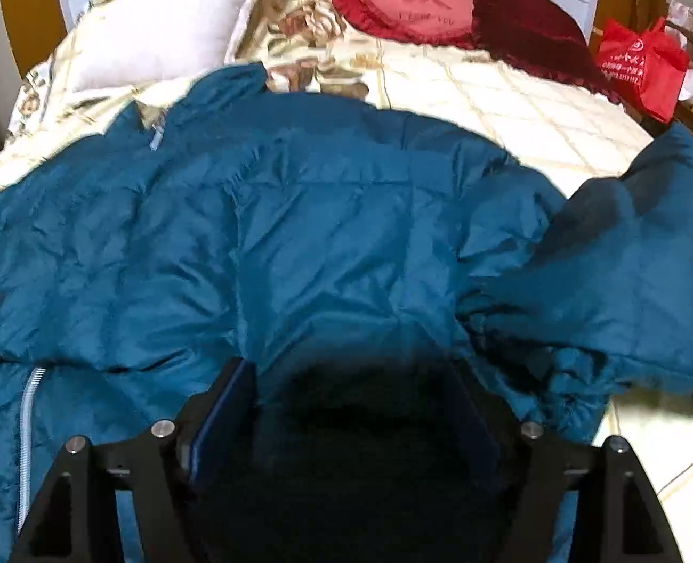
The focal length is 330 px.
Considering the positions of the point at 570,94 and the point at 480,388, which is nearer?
the point at 480,388

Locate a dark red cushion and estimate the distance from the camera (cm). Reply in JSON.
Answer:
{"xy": [524, 31], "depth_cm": 57.1}

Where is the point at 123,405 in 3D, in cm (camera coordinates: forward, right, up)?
(10.9, -9.6, -5.3)

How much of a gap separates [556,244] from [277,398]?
5.04 inches

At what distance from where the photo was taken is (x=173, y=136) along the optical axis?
0.743 feet

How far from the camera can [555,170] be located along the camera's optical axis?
246 millimetres

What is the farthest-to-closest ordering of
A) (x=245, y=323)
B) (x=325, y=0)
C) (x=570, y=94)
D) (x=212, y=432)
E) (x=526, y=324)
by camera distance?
(x=325, y=0) → (x=570, y=94) → (x=245, y=323) → (x=526, y=324) → (x=212, y=432)

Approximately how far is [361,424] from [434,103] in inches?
13.34

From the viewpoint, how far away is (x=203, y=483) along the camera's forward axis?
0.062m

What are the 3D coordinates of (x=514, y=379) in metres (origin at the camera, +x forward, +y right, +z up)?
(0.106, 0.062, -0.037)

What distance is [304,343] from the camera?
0.124m

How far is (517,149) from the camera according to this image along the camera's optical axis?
0.864 ft

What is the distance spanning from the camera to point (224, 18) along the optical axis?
0.437 m

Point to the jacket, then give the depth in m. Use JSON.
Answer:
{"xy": [306, 234], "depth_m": 0.142}

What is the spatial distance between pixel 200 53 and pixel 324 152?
506mm

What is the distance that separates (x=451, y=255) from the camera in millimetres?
139

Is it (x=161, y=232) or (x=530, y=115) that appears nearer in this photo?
(x=161, y=232)

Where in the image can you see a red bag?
(642, 58)

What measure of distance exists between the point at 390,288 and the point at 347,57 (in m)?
0.435

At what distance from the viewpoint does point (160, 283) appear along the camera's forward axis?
12.6 cm
